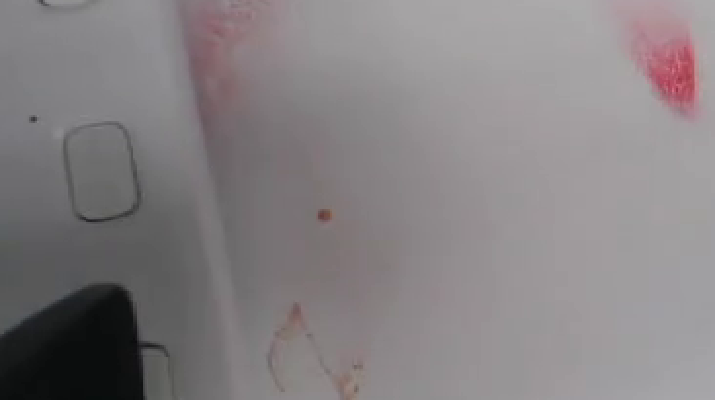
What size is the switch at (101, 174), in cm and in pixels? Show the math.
Real size: about 1.8 cm
Edge pixels: (93, 126), (109, 218)
Size in pixels = sqrt((109 - 93)^2 + (218 - 126)^2) = 93 px
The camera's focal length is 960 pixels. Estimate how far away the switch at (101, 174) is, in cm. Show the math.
Distance from the camera = focal length * real size / size in pixels = 960 * 1.8 / 93 = 18.6 cm
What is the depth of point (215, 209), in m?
0.21
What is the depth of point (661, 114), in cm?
22.6
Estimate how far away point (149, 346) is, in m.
0.18
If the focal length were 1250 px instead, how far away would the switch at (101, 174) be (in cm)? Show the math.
Distance from the camera = focal length * real size / size in pixels = 1250 * 1.8 / 93 = 24.2 cm
